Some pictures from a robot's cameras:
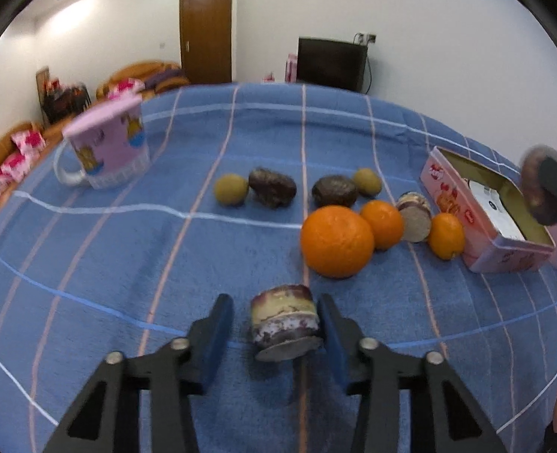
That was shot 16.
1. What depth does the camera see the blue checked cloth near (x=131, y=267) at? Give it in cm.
13.3
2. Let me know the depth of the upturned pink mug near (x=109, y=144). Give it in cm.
17.4
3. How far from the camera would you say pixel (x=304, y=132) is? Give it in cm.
26.4
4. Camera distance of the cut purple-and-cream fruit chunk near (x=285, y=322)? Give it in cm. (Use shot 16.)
9.1
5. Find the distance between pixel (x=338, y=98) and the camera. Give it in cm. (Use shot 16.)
26.8
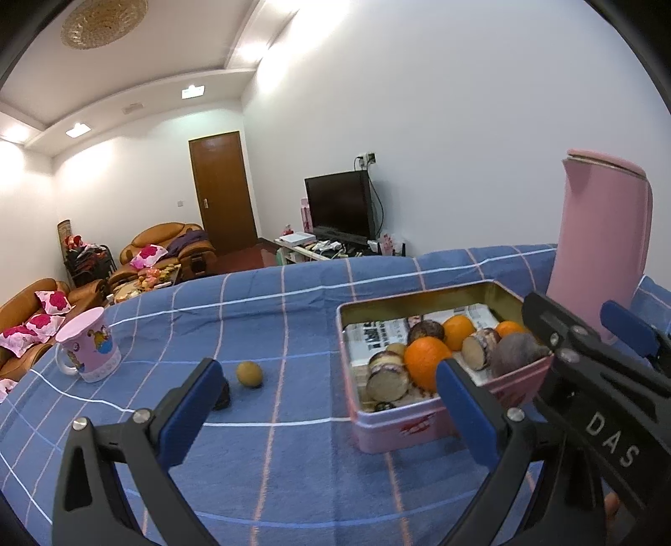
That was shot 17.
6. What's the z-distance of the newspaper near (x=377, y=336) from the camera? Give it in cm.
28.1
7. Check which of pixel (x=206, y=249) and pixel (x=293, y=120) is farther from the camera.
pixel (x=206, y=249)
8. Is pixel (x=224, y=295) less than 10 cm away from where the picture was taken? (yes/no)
no
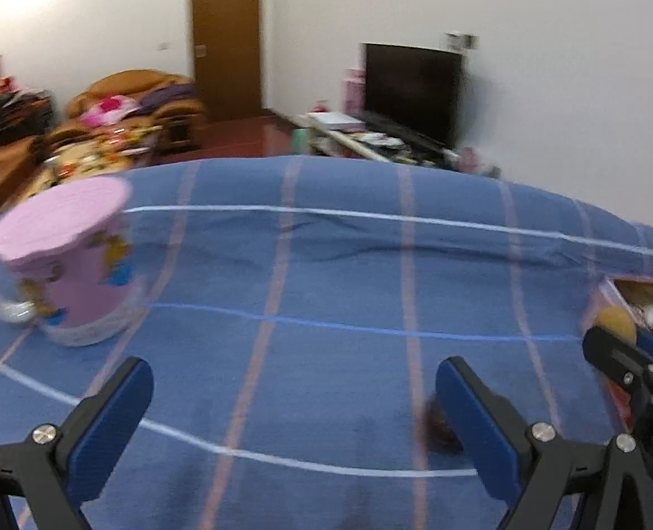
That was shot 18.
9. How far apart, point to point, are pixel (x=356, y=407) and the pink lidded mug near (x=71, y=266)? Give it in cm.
17.1
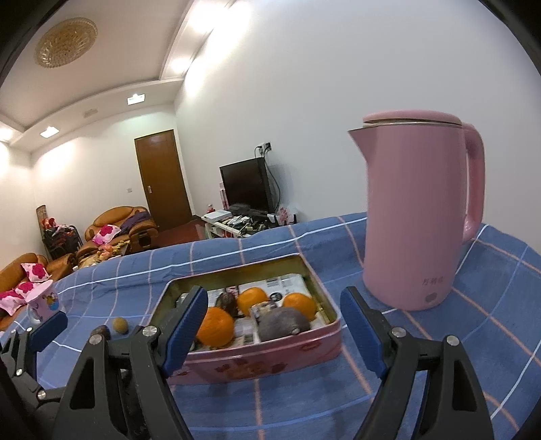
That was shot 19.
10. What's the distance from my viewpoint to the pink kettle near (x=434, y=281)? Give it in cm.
16.9
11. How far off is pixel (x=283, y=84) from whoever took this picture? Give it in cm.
121.1
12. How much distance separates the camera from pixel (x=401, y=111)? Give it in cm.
13.5
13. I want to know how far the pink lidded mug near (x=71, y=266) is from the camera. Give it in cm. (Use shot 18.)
14.9
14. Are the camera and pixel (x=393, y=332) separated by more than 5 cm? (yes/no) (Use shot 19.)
yes
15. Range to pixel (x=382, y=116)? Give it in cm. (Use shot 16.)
26.2
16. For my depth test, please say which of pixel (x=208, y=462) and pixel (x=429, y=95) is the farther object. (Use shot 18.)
pixel (x=429, y=95)
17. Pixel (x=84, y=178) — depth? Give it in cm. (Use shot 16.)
20.0
